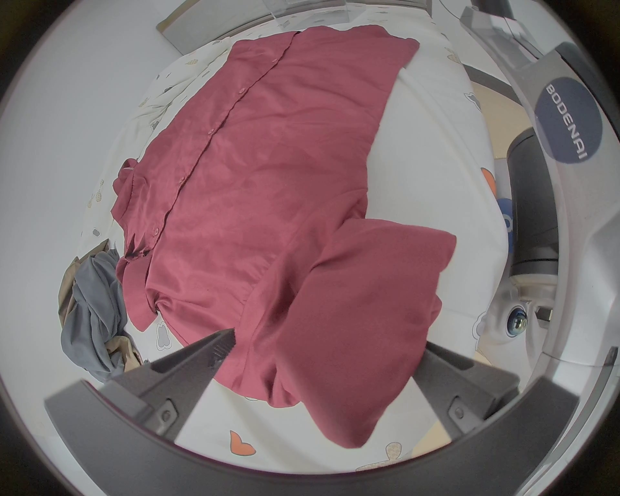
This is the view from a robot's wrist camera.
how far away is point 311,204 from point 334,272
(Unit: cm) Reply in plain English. The vector from point 334,272 to point 311,204 has a length of 6.6 centimetres.
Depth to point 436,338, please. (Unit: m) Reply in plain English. Seen from the camera, point 436,338 lies at a depth of 0.103 metres.
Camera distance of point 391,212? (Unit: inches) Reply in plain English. From the viewpoint of this photo, point 391,212 is 5.0 inches away.
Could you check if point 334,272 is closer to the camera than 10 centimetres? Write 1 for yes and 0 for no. 1
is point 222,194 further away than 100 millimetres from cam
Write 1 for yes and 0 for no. 1
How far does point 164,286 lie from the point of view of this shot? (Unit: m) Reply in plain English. From the viewpoint of this photo, point 164,286 is 0.154 metres away.
